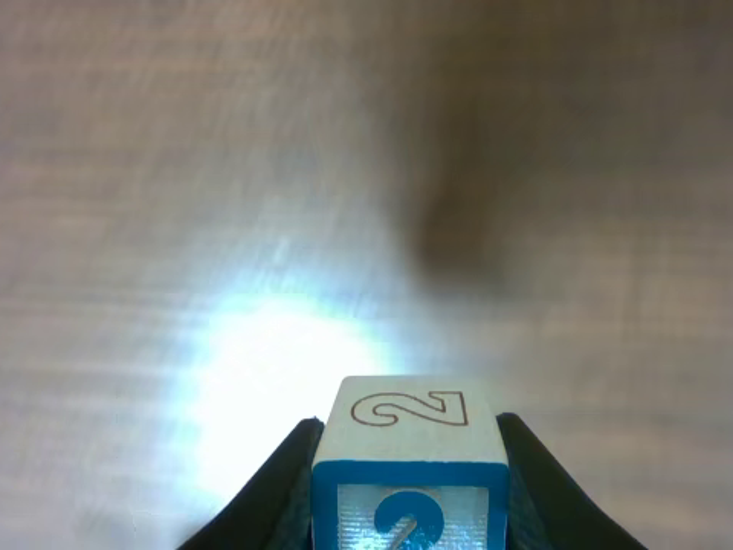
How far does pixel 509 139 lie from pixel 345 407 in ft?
0.258

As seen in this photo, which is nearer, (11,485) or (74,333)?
(74,333)

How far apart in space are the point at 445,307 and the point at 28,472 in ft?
0.495

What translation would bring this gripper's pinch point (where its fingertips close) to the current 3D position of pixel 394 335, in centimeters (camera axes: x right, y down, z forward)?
(0.2, -1.7, 4.9)

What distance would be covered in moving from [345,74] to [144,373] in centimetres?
10.7

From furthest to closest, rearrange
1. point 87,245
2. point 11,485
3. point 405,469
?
point 11,485
point 87,245
point 405,469

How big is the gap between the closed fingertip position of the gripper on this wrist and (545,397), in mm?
69

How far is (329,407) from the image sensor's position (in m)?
0.154

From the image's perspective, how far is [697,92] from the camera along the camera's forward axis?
0.116 metres

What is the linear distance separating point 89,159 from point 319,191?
0.063 metres

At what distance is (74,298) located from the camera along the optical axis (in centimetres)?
15.1

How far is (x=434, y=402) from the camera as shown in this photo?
0.304ft

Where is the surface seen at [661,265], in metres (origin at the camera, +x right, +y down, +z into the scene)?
(0.080, -0.003, 0.129)

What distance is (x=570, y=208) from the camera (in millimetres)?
128

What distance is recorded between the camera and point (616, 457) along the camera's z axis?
148 millimetres

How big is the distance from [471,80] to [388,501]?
0.098m

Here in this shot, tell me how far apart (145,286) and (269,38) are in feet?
0.254

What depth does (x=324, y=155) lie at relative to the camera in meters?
0.131

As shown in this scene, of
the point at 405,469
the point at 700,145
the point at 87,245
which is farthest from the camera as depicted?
the point at 87,245

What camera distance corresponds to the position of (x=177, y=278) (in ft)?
0.479

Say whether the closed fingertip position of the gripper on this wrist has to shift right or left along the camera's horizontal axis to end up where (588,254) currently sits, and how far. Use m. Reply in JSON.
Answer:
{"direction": "right", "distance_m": 0.054}

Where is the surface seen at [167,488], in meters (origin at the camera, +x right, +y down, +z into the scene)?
(-0.066, 0.071, 0.169)

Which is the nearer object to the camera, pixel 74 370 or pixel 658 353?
pixel 658 353

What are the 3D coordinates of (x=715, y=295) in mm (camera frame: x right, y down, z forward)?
(97, 6, 130)

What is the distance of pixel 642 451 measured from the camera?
0.480 feet

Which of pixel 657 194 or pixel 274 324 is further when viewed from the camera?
pixel 274 324

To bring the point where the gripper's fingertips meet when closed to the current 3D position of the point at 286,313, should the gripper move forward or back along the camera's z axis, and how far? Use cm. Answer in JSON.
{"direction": "forward", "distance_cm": 5.1}
